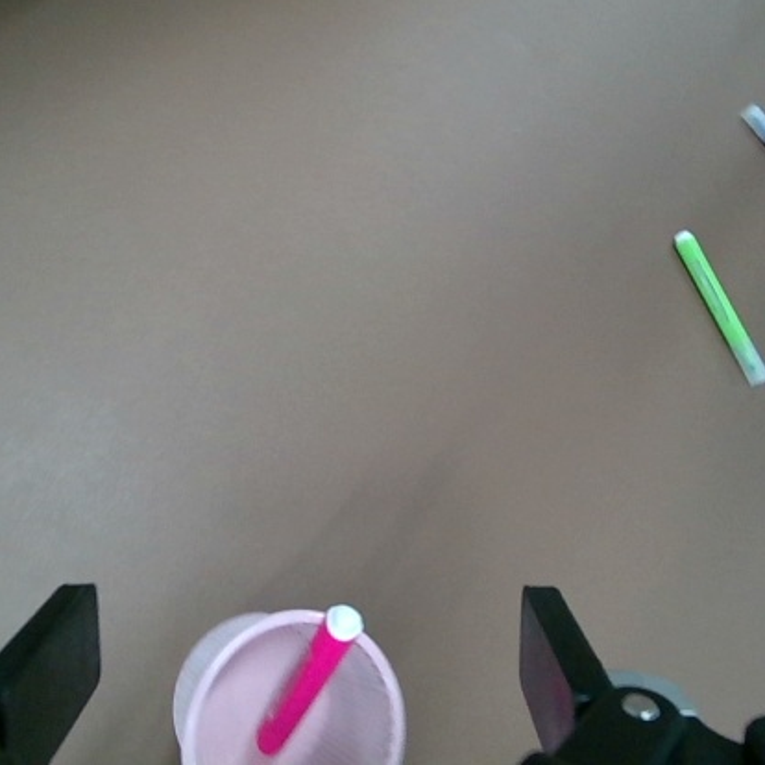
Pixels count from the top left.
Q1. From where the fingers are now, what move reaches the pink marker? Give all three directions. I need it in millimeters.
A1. 4 mm right, 66 mm down, 115 mm forward.

